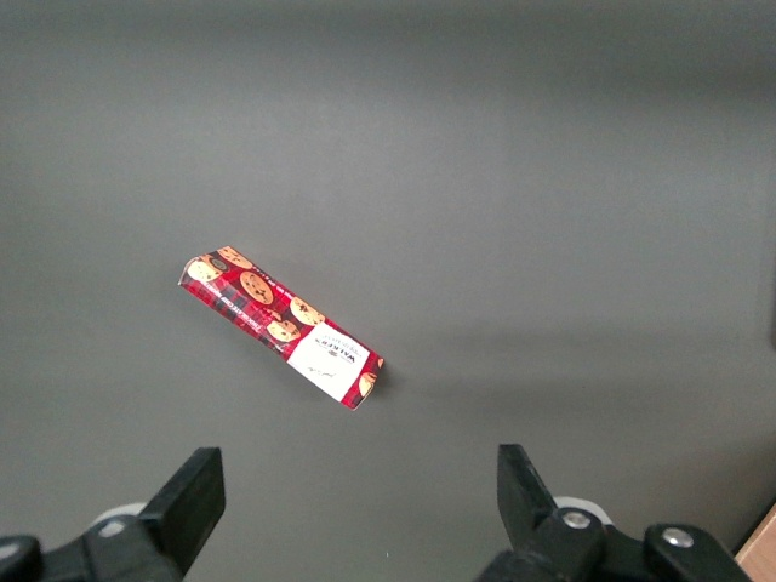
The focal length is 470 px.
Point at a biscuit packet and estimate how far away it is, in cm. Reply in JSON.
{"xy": [220, 278], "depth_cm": 48.4}
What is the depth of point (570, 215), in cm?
53.2
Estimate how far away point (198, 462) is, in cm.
12.4
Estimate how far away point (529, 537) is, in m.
0.101
